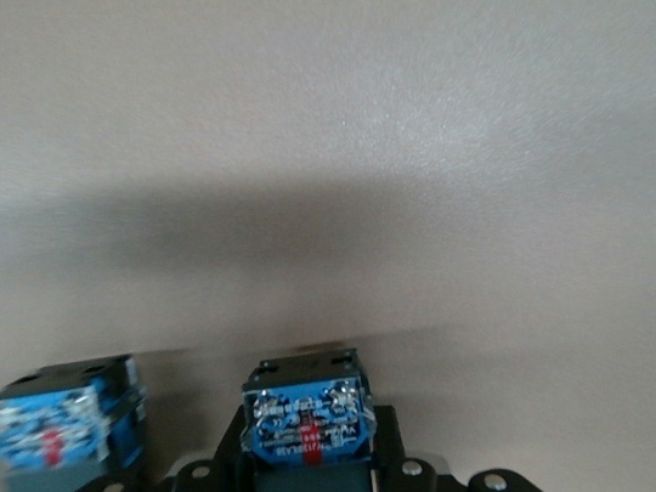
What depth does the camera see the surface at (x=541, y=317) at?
around 0.160 metres

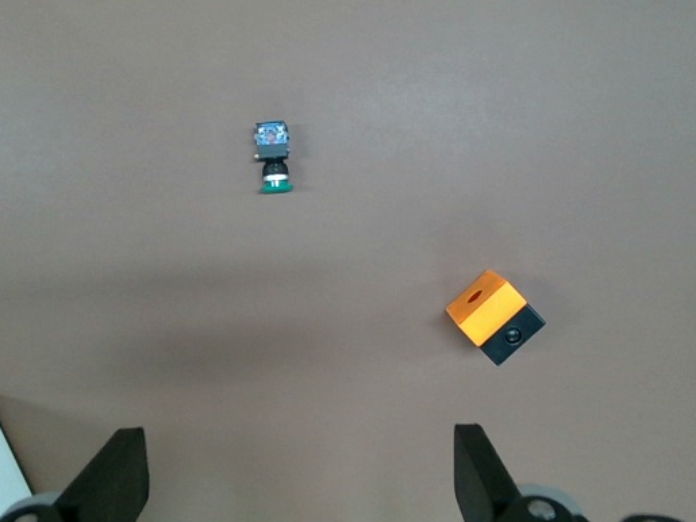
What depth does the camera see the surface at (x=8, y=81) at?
around 0.592 metres

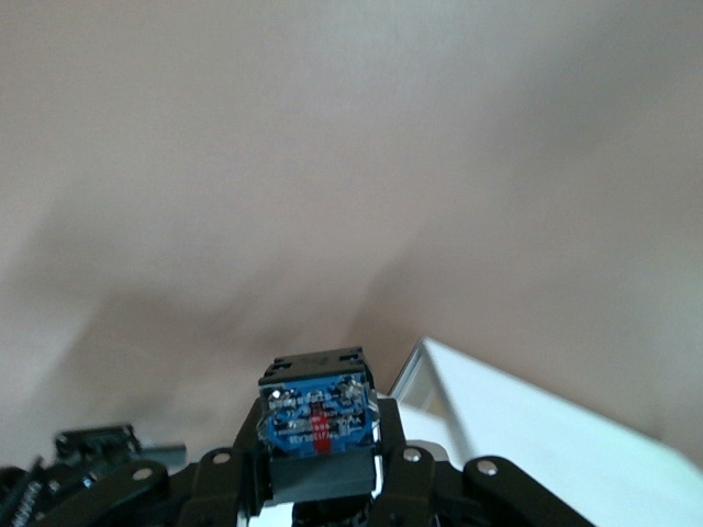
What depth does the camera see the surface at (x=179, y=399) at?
around 0.495 metres

